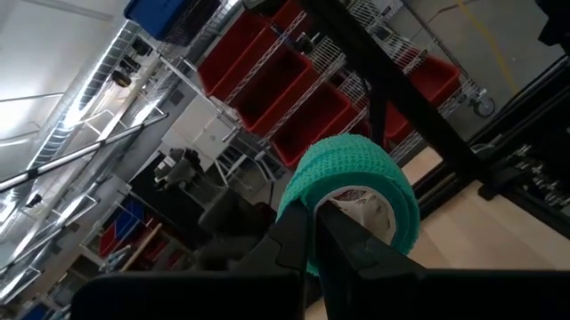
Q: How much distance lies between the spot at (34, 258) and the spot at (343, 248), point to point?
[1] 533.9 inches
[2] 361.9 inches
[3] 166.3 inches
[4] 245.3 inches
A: [4] 245.3 inches
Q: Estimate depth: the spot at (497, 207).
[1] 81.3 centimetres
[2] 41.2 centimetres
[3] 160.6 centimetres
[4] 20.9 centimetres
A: [2] 41.2 centimetres
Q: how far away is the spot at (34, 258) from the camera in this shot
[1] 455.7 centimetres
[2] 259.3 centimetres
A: [1] 455.7 centimetres
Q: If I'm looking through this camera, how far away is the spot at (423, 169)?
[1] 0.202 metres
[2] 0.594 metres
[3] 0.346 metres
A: [2] 0.594 metres
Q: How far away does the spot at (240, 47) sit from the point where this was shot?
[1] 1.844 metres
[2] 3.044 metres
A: [1] 1.844 metres
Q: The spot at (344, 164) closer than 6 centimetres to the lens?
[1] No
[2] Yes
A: [1] No
